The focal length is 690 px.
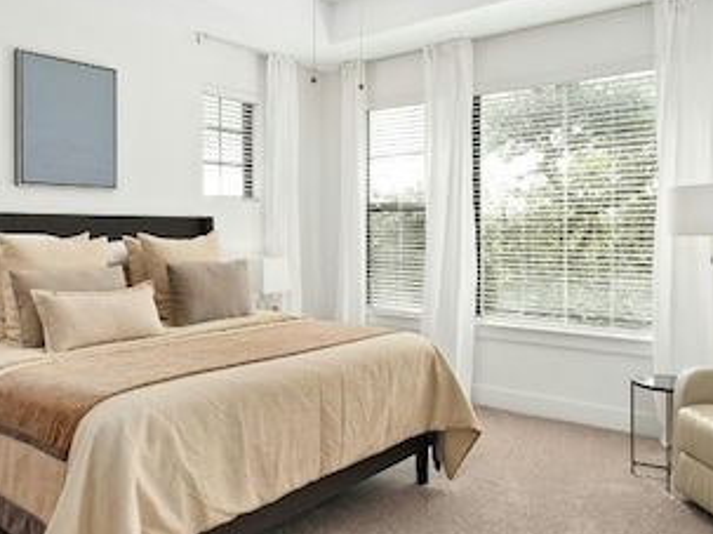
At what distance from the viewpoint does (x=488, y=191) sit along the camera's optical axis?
5323 mm

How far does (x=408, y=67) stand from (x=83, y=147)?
2.72 m

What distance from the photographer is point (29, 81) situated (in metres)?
3.94

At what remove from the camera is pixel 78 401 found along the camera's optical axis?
2178mm

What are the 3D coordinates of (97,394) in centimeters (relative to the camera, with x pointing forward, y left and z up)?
(221, 85, -41)

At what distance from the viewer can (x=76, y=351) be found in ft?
9.67

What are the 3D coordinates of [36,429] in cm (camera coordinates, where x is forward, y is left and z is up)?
(221, 105, -53)

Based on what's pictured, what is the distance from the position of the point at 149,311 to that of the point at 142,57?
6.91ft

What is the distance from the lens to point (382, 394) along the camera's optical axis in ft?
10.2

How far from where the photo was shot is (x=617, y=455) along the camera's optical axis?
4085mm

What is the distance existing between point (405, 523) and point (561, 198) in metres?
2.76

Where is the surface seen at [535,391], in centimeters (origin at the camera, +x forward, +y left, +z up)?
(505, -127, -90)

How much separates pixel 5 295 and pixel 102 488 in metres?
1.64

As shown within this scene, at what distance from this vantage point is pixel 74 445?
204 cm

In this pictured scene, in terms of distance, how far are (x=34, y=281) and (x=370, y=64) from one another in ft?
11.9

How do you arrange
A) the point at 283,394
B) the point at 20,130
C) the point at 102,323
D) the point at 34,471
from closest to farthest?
the point at 34,471, the point at 283,394, the point at 102,323, the point at 20,130

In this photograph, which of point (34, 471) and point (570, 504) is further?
point (570, 504)

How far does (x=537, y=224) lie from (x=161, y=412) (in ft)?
11.7

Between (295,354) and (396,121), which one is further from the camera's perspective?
(396,121)

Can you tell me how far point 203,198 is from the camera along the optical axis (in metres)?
5.12

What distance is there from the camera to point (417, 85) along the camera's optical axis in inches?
222

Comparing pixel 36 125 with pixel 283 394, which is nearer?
pixel 283 394

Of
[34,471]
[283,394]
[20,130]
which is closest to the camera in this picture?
[34,471]
